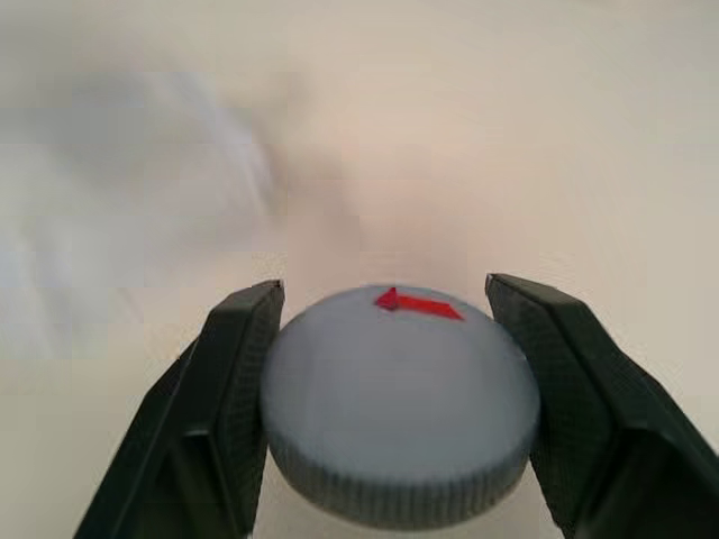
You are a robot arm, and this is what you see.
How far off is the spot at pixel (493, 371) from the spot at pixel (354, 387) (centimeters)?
2.3 centimetres
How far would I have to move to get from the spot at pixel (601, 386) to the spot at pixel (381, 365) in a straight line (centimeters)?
3.1 centimetres
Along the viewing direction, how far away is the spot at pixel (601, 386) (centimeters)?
5.9 centimetres
